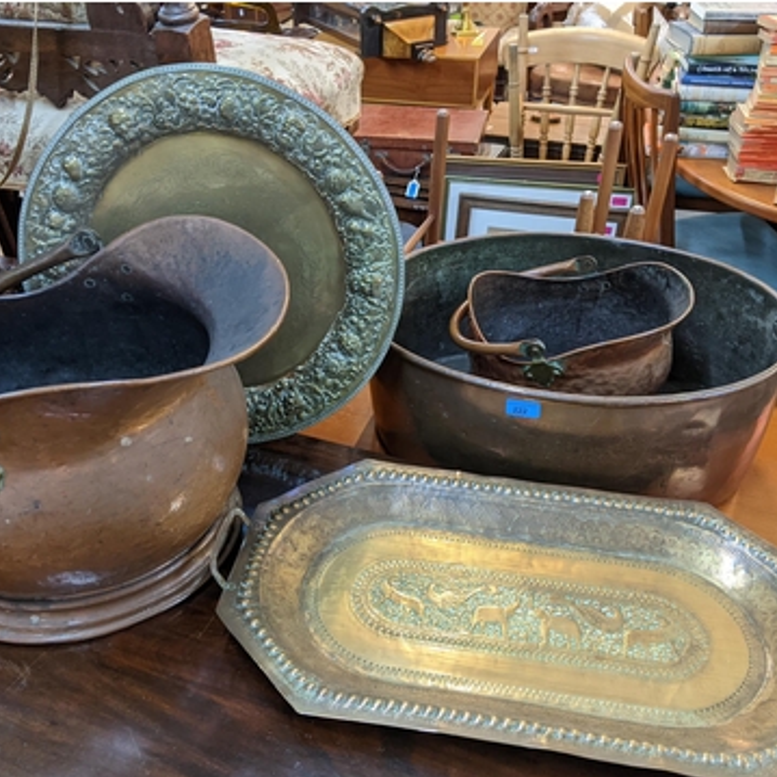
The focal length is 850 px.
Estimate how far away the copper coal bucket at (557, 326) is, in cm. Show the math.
Opposite edges: (451, 317), (677, 328)
Real size ≈ 26.5 cm
Size in pixels = √((677 − 451)² + (328 − 317)²) = 226 px
Distance = focal length × real size / size in pixels = 850 × 26.5 / 226 = 99.7 cm
